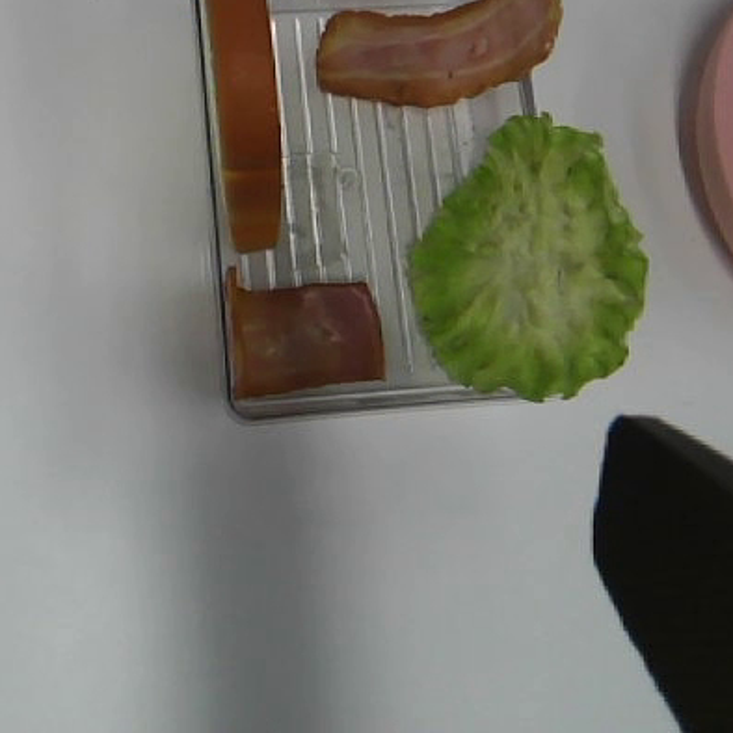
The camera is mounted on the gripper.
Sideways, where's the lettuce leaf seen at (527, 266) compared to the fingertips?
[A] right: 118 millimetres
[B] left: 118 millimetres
A
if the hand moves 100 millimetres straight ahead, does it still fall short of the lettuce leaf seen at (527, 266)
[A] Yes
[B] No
A
